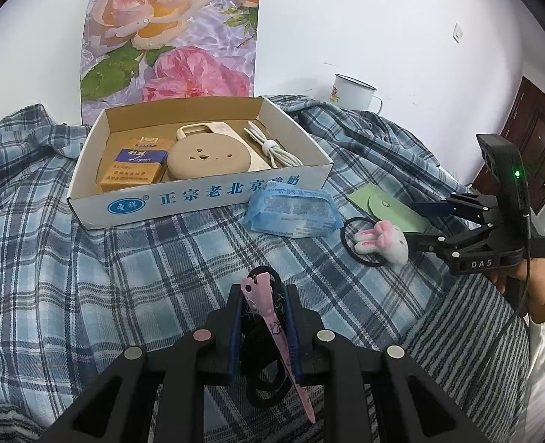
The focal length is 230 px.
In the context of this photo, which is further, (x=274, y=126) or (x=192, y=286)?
(x=274, y=126)

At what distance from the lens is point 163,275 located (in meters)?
0.15

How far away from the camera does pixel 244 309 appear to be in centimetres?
10.3

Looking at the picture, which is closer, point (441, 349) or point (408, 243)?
point (441, 349)

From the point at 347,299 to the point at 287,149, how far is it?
0.20 m

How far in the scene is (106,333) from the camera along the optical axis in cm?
9.7

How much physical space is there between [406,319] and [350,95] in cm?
46.9

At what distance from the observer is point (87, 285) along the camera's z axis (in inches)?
4.31

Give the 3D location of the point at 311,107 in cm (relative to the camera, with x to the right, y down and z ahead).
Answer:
(6.5, -18.7, 34.2)

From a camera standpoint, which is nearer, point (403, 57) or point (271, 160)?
point (271, 160)

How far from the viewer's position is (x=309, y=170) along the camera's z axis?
21.1cm

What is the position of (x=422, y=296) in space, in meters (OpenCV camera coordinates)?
(0.140, 0.068, 0.172)

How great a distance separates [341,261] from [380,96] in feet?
2.35

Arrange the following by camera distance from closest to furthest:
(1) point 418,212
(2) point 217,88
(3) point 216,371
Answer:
(3) point 216,371 < (1) point 418,212 < (2) point 217,88

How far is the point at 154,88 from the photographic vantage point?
0.935ft

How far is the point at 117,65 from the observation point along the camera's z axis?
23.4 centimetres

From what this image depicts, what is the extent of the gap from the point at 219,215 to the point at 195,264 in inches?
2.10

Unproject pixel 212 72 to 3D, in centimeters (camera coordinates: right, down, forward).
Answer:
(-9.5, -24.5, 31.3)

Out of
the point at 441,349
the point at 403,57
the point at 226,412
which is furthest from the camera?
the point at 403,57

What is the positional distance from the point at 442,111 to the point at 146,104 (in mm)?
1288

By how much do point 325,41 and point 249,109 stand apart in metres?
0.35

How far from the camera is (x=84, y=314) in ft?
0.32

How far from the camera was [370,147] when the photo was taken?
0.34m
